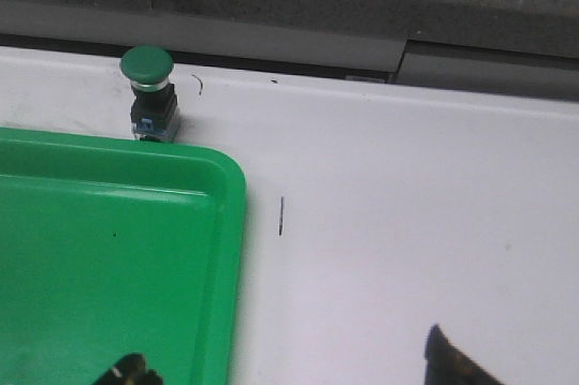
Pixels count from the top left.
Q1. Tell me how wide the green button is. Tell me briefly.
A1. Approximately 3.7 cm.

